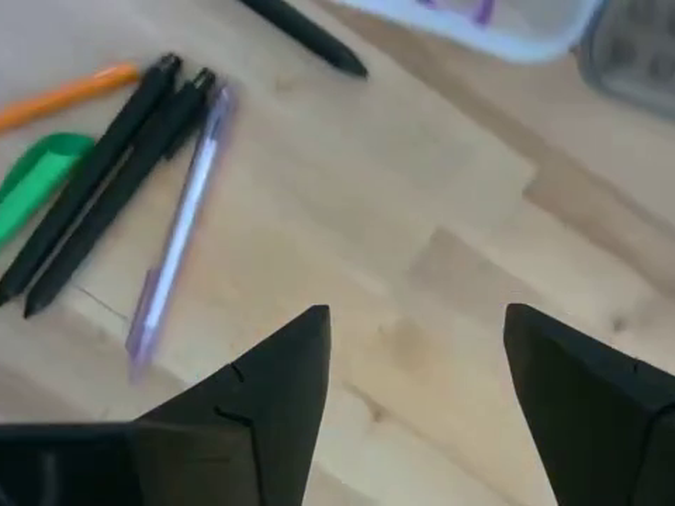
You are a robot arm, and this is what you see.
**Should the gripper move to the right or to the left in order to line up with the green pen at pixel (38,173)?**
left

**To keep away from the black pen at pixel (97,163), should the gripper head left or head right?**
right

**Can you tell me whether moving the gripper 40 mm forward would bring its fingertips beyond the green pen at pixel (38,173)? (yes/no)**
no

**To steer the gripper away from the green pen at pixel (38,173), which vertical direction in the image is correct?**
down

